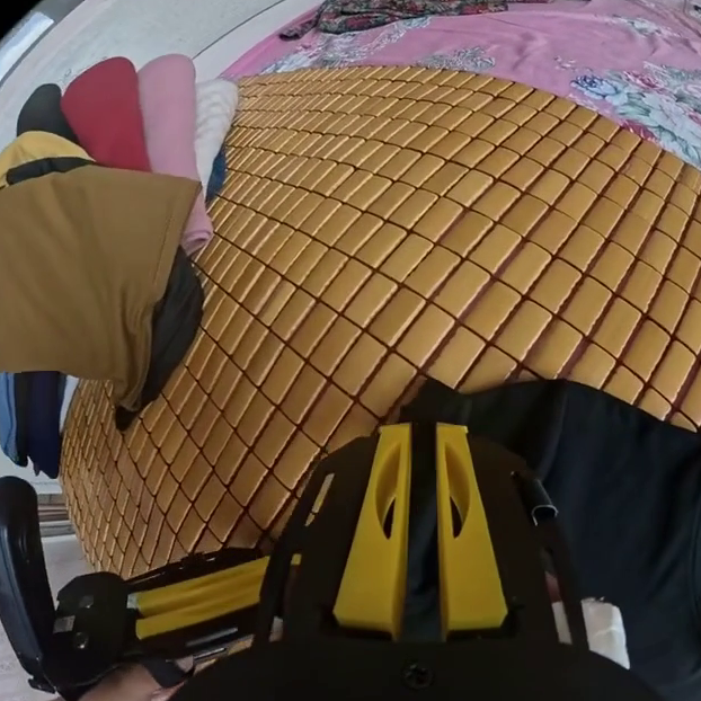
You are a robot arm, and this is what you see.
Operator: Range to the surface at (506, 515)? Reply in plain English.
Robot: That's 0.064 m.
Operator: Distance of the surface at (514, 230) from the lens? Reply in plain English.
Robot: It's about 0.189 m away.
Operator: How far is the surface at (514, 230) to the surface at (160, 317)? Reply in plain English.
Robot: They're about 0.285 m apart.
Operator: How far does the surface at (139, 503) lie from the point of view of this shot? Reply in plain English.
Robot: About 0.263 m from the camera.
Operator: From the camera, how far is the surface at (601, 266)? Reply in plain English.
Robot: 0.158 m or so.
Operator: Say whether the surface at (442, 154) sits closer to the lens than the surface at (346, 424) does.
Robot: no
